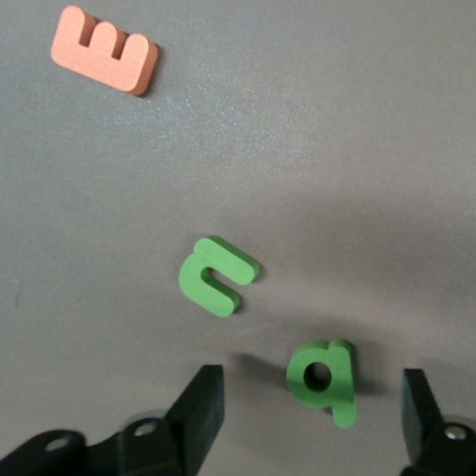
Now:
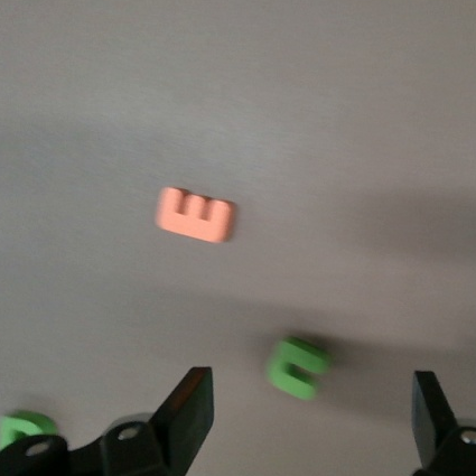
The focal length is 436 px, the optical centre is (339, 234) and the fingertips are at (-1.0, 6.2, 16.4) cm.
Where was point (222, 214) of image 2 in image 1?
[141, 56]
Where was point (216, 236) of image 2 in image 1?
[132, 86]
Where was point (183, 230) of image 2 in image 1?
[86, 69]
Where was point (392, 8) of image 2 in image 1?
out of view
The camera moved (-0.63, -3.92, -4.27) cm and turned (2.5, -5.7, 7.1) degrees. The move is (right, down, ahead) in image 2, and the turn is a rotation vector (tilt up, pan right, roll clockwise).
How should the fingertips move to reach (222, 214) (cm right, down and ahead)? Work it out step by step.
In image 1: (141, 56)
Lens distortion: small
With the camera's turn undone = (141, 56) rotated by (-2.5, 5.7, -7.1) degrees = (176, 106)
Disparity in y = 106 - 214 = -108 px
Pixels from centre = 106 - 234 = -128 px
Depth = (focal length * move down - pixels from centre * move ahead) / disparity = (436 * (-3.92) - (-128) * (-4.27)) / (-108) = (-1709.12 - 546.56) / (-108) = -2255.68 / (-108) = 20.9 cm
Right of the camera = (x - centre x) * depth / focal length = (222 - 339) * 20.9 / 436 = -5.6 cm
Down from the camera = (y - centre y) * depth / focal length = (214 - 234) * 20.9 / 436 = -1.0 cm
Offset = (right, down, depth) - fingertips = (-5.6, -1.0, 20.9) - (-1.0, 6.2, 16.4) = (-4.6, -7.2, 4.5) cm
Is that point where the fingertips would close? no
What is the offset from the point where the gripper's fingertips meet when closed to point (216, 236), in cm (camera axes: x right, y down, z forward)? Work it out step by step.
In image 1: (132, 86)
Lens distortion: small
With the camera's turn undone = (132, 86) rotated by (-2.5, 5.7, -7.1) degrees = (171, 135)
Disparity in y = 135 - 236 = -101 px
Pixels from centre = 135 - 234 = -99 px
Depth = (focal length * move down - pixels from centre * move ahead) / disparity = (436 * (-3.92) - (-99) * (-4.27)) / (-101) = (-1709.12 - 422.73) / (-101) = -2131.85 / (-101) = 21.1 cm
Right of the camera = (x - centre x) * depth / focal length = (216 - 339) * 21.1 / 436 = -6.0 cm
Down from the camera = (y - centre y) * depth / focal length = (236 - 234) * 21.1 / 436 = 0.1 cm
Offset = (right, down, depth) - fingertips = (-6.0, 0.1, 21.1) - (-1.0, 6.2, 16.4) = (-5.0, -6.1, 4.7) cm
Is that point where the fingertips would close? no
